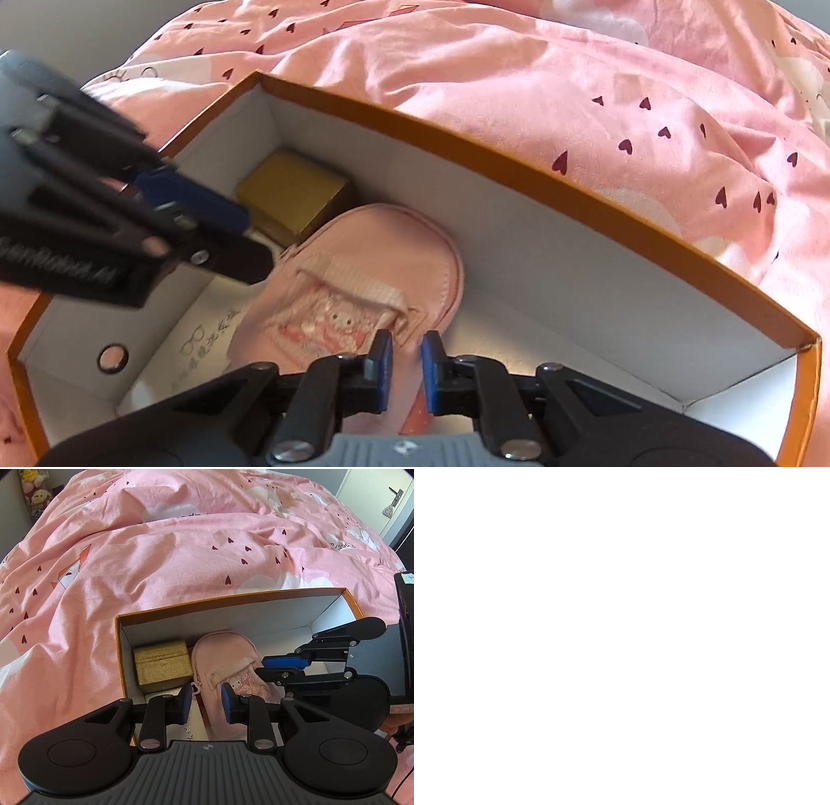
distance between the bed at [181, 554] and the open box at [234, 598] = 0.178 metres
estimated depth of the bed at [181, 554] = 0.300 metres
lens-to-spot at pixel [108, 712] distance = 0.077 metres
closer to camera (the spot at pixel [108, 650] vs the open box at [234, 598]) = the open box at [234, 598]
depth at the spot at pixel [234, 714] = 0.100 metres
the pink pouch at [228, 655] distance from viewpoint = 0.213 metres
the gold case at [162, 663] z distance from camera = 0.194 metres
